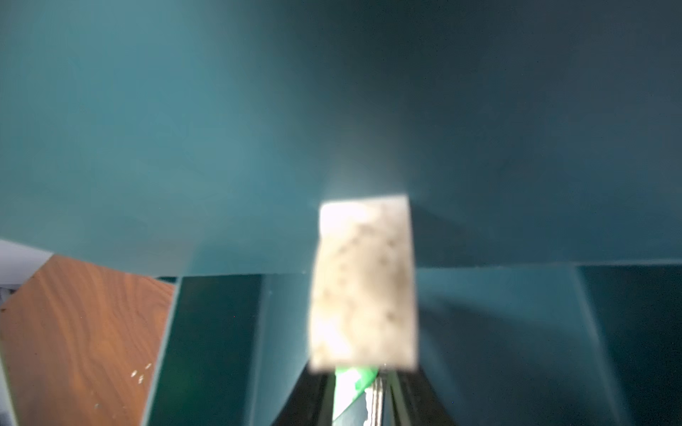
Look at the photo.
[INFO] 3D dist the spot at (106, 355) to the spot at (265, 408): 211 millimeters
[INFO] range the spot at (75, 386) to the spot at (159, 327): 91 millimeters
[INFO] the spot at (265, 408) camera range: 174 millimeters
